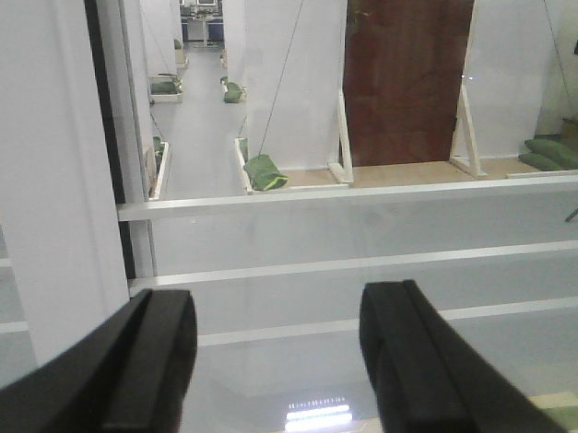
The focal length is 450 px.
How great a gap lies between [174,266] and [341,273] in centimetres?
14.0

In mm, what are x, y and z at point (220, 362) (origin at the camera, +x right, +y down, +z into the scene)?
(-59, 126, 399)

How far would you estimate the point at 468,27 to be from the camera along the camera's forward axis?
365 millimetres

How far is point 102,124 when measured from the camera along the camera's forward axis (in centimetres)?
30.3

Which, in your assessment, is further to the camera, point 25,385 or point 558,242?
point 558,242

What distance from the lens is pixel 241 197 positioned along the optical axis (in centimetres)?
38.4

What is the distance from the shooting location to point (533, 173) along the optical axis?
0.403 meters

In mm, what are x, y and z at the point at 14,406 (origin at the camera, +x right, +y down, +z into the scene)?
(-41, 28, 69)

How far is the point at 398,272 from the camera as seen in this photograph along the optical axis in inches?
15.82

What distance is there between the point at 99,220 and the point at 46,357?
13.7 cm

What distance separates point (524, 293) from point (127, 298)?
13.91 inches

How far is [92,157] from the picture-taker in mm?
309

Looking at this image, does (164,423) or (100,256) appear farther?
(100,256)

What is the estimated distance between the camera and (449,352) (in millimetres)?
88

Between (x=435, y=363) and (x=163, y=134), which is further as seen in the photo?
(x=163, y=134)

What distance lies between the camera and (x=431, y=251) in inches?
15.55

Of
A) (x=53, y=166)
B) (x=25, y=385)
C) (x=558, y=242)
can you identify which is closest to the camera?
(x=25, y=385)

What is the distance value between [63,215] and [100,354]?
0.886 ft

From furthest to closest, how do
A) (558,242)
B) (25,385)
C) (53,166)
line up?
(558,242) → (53,166) → (25,385)

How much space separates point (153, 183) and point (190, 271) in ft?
0.280

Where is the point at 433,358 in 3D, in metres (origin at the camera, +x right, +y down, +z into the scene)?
(0.027, 0.026, 0.086)

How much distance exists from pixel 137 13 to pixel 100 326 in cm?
30.2

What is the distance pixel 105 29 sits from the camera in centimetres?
30.1
